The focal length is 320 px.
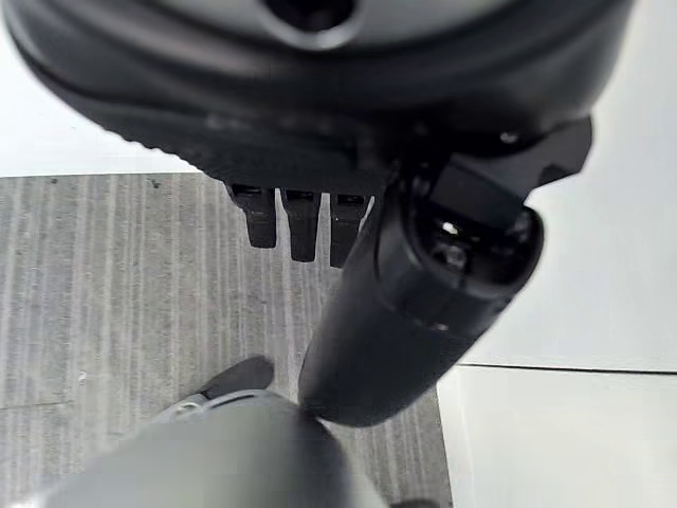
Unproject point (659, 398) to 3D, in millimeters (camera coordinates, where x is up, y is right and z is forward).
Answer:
(-102, 239, 246)

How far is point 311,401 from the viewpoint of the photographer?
0.290 feet

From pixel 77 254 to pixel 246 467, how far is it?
0.683 metres

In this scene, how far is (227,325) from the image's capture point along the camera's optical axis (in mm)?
588

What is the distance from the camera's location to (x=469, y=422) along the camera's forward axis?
0.621 meters

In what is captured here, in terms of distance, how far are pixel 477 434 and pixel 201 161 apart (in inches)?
26.40

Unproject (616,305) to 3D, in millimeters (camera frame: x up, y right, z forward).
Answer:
(-33, 228, 276)

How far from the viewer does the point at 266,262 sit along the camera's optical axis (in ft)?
2.031

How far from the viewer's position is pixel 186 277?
595mm

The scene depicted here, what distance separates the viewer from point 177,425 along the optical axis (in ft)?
0.263

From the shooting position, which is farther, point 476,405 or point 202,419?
point 476,405

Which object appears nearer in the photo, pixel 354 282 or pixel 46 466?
pixel 354 282

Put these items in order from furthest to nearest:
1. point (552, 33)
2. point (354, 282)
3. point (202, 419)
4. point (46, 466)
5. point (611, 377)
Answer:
point (46, 466), point (611, 377), point (202, 419), point (354, 282), point (552, 33)

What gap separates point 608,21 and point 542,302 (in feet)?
1.257

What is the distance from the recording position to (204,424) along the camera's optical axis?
0.082 metres

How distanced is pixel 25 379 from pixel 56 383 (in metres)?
0.051

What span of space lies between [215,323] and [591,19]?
628mm

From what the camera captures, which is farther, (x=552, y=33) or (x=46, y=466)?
(x=46, y=466)

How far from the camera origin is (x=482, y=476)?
0.589 m

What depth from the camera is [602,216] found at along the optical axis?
280 mm

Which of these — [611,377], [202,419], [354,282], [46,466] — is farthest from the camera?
[46,466]

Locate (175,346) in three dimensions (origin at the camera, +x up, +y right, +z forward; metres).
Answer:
(-0.141, -0.314, 0.570)

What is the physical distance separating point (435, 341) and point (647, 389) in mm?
307
